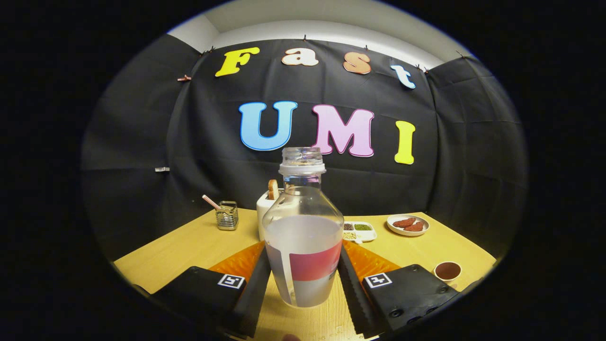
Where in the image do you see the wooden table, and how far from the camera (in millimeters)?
(189, 246), 351 millimeters

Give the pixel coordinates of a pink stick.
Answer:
[211, 202]

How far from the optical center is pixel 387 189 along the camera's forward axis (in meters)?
0.850

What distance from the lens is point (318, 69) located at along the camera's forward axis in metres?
0.725

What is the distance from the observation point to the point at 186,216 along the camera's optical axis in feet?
2.537

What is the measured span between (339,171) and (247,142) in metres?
0.517

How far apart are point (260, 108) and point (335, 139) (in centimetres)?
45.0

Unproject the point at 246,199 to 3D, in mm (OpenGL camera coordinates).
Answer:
(-336, -141, -793)

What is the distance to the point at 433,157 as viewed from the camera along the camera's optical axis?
2.826 ft

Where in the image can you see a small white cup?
(447, 271)

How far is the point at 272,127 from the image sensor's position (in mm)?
756

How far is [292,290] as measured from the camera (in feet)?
0.339

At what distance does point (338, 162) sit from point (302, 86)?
0.534 metres

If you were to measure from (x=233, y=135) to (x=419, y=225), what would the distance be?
1043mm

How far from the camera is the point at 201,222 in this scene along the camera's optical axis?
0.552m

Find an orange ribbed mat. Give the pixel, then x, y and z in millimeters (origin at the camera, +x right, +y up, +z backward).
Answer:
(239, 261), at (-54, -76, -95)

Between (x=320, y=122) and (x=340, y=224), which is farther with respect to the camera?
(x=320, y=122)

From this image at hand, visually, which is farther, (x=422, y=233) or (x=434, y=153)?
(x=434, y=153)

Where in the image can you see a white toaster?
(266, 208)

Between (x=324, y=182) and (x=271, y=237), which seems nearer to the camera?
(x=271, y=237)

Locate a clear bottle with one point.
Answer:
(303, 246)

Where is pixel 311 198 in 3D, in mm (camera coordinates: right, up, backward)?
(2, -17, -105)

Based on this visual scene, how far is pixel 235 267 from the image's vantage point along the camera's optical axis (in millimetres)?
86
